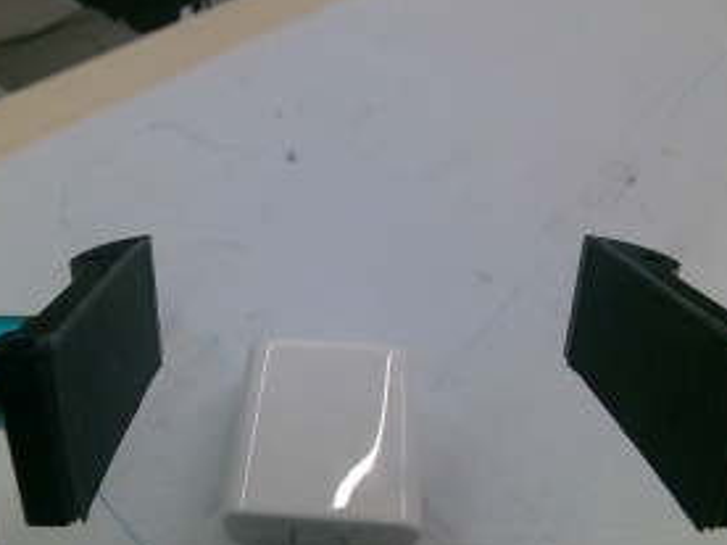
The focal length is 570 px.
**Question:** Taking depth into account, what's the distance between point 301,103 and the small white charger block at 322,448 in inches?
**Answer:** 7.5 inches

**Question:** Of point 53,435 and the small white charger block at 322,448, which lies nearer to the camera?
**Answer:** point 53,435

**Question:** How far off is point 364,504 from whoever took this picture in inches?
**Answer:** 5.1 inches

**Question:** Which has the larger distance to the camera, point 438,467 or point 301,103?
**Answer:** point 301,103

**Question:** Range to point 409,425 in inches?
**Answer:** 5.7 inches

